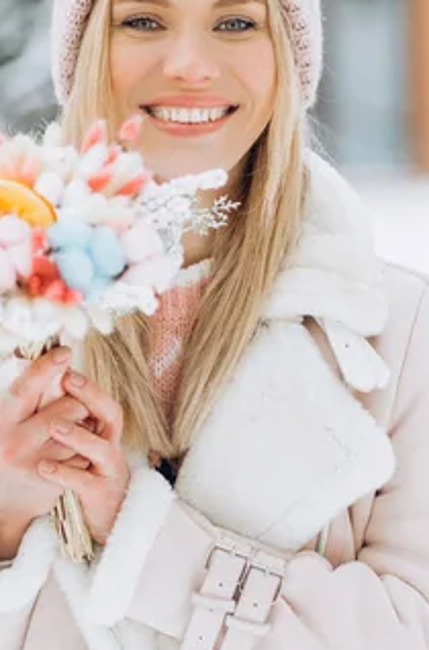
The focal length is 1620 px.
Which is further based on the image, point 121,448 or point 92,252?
point 121,448

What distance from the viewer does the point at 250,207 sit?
1.59m

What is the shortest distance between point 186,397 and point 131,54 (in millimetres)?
328

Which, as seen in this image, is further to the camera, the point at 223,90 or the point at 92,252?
the point at 223,90

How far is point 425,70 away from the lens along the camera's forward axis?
14.2 meters

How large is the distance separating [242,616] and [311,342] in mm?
276

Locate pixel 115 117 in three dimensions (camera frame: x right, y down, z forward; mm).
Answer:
(-94, -196, 1537)

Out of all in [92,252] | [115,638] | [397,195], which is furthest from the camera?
[397,195]

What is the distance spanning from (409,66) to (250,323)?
1309cm

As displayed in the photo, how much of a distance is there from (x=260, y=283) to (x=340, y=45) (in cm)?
1295

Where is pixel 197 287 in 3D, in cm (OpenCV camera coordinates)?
(-2, -4, 160)

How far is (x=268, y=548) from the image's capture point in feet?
4.85

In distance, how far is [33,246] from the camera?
1238 mm

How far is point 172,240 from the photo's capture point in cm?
136

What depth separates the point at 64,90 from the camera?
1704mm

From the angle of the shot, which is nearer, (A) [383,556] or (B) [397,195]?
(A) [383,556]

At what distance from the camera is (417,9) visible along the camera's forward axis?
14.3 m

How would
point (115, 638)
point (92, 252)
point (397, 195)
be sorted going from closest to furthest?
point (92, 252) < point (115, 638) < point (397, 195)

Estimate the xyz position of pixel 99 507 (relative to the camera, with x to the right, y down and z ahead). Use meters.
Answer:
(-0.10, 0.16, 1.45)

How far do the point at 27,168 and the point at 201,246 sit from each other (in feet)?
1.15

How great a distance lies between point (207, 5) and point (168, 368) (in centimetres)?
35

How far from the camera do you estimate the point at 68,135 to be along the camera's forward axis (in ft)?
5.18

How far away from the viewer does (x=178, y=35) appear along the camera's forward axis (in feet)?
4.99
